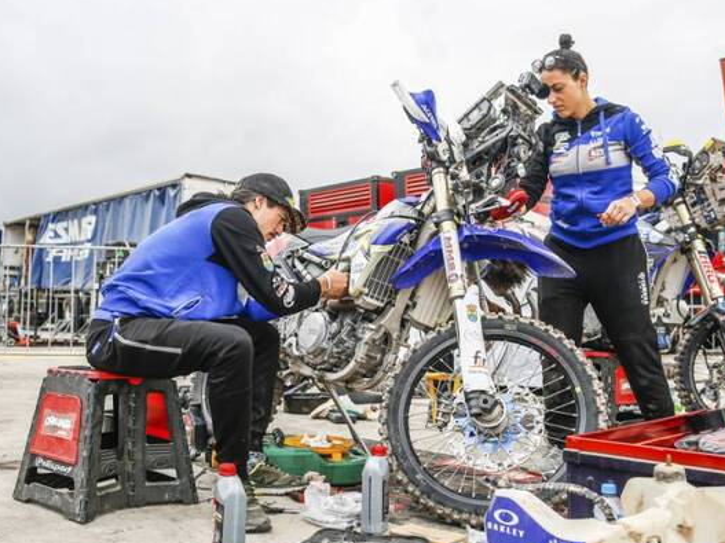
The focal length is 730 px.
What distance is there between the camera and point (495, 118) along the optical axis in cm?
319

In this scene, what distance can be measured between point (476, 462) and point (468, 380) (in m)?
0.35

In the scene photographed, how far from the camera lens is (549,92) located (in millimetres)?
3411

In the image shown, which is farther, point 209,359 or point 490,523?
point 209,359

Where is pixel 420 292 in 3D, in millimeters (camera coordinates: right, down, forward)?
(251, 90, 3179)

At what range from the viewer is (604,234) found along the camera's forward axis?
330 cm

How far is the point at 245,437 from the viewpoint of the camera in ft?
9.02

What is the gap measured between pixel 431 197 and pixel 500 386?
894 millimetres

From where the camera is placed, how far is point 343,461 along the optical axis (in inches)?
136

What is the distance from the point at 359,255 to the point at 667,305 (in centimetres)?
291

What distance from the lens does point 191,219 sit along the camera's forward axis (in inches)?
117

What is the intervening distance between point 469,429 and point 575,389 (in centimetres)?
42

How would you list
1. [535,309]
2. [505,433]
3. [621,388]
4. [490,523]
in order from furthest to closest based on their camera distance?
[621,388], [535,309], [505,433], [490,523]

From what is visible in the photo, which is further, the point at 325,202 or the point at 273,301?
the point at 325,202

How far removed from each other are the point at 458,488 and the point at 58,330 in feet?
39.7

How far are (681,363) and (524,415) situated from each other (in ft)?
8.17

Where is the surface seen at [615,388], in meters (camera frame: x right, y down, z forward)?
(1.66, 0.77, 4.81)

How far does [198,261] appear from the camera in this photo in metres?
2.97

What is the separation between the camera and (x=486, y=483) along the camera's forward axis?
285 cm

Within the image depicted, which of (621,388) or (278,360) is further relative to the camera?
(621,388)

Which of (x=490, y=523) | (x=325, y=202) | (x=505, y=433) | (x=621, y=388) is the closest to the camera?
(x=490, y=523)

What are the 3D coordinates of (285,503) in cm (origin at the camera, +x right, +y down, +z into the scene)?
(-33, 99, 310)

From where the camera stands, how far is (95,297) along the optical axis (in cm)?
1061
